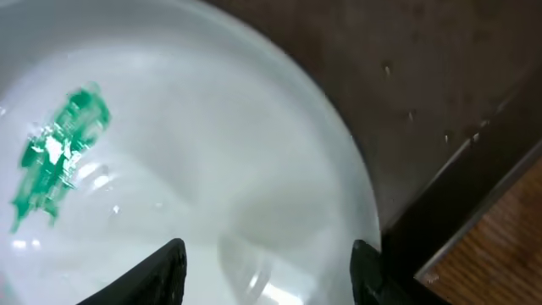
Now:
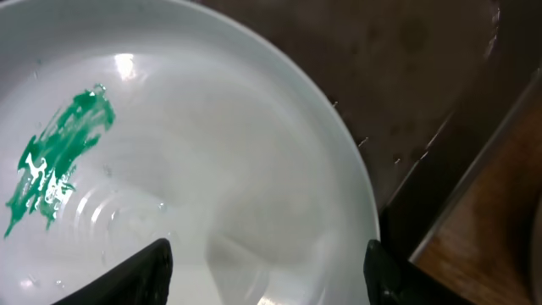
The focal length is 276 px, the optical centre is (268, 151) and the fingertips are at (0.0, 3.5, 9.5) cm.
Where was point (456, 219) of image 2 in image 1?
[498, 206]
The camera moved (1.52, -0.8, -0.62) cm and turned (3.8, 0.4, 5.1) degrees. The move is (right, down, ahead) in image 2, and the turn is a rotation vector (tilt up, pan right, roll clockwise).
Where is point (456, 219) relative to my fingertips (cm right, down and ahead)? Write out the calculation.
Same point in image 1: (498, 206)
Lens distortion: small
With the camera's turn undone = (498, 206) rotated by (-3.8, -0.4, -5.1) degrees = (503, 204)
Disparity in x = 503 - 456 = 47 px
Pixels from centre = 503 - 268 = 235 px
Depth = (focal length * move right - pixels from centre * move ahead) / disparity = (276 * 1.52 - 235 * (-0.62)) / 47 = (419.52 - (-145.7)) / 47 = 565.22 / 47 = 12.0 cm
Right of the camera = (x - centre x) * depth / focal length = (456 - 268) * 12.0 / 276 = 8.2 cm
Down from the camera = (y - centre y) * depth / focal length = (219 - 151) * 12.0 / 276 = 3.0 cm
Offset = (right, down, depth) - fingertips = (8.2, 3.0, 12.0) - (0.0, 3.5, 9.5) = (8.2, -0.5, 2.5) cm
Between the fingers? no
